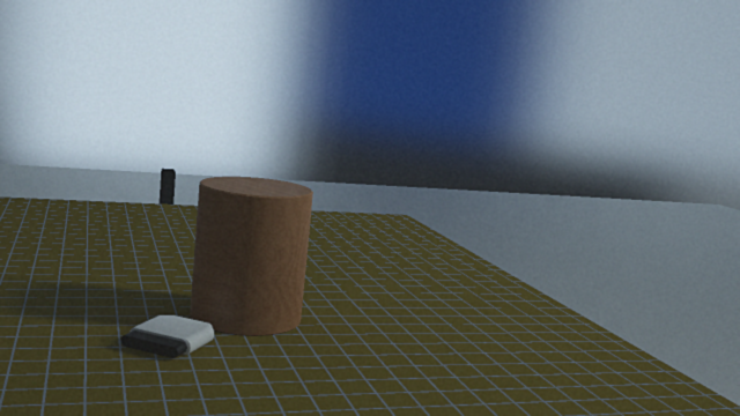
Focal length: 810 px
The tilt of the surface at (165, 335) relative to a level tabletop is 7°.
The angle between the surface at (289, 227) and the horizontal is 90°.
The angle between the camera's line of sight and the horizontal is 10°.
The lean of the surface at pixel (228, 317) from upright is 0°.
